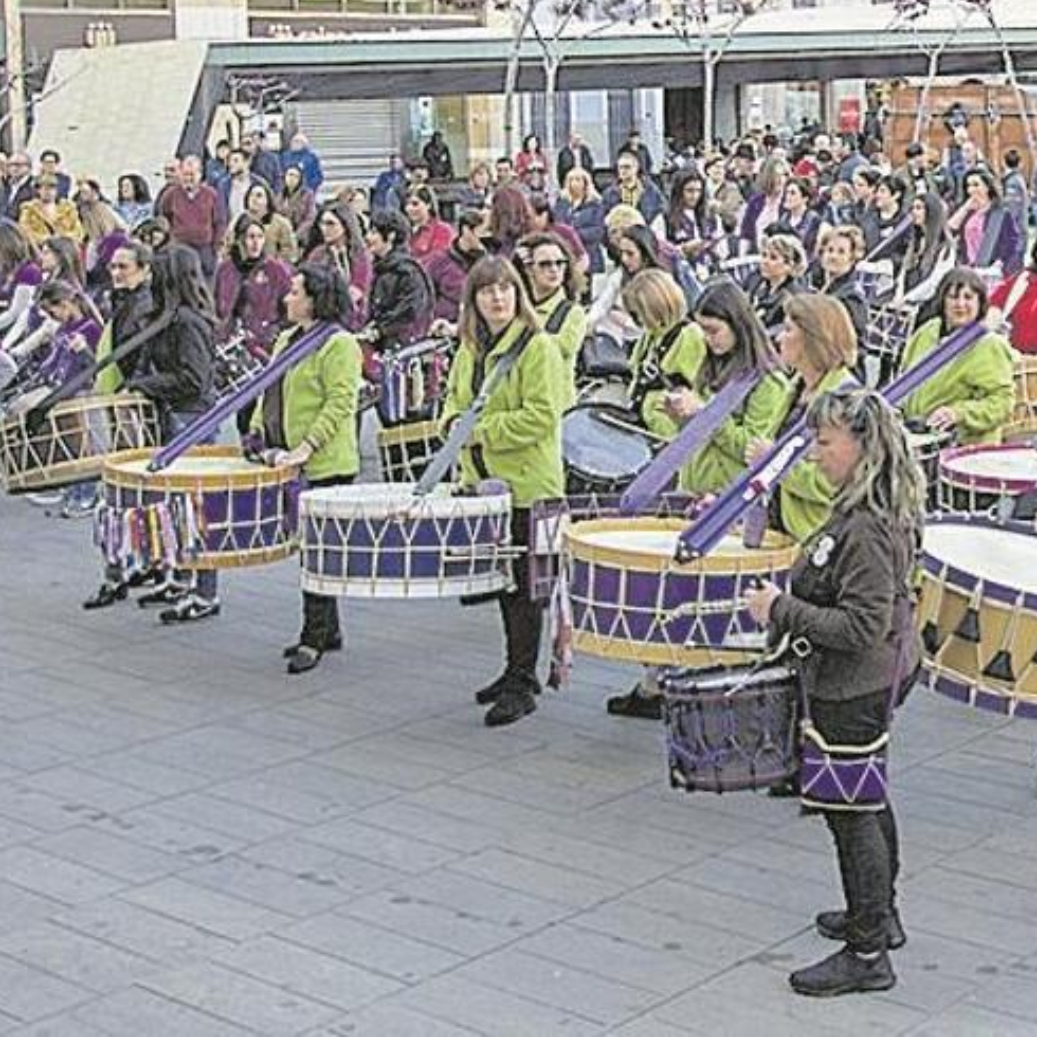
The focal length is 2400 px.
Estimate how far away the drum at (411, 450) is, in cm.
1115.6
